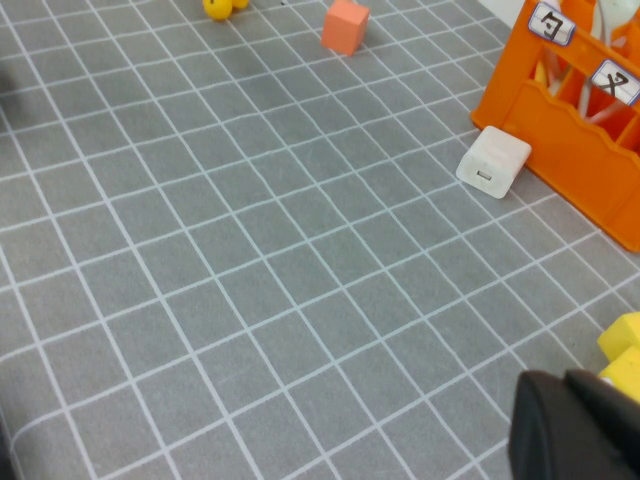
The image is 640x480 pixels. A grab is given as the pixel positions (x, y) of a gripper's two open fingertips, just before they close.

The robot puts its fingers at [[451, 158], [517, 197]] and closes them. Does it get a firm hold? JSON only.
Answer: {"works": true}

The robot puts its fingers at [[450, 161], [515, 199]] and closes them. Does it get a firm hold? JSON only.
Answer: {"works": true}

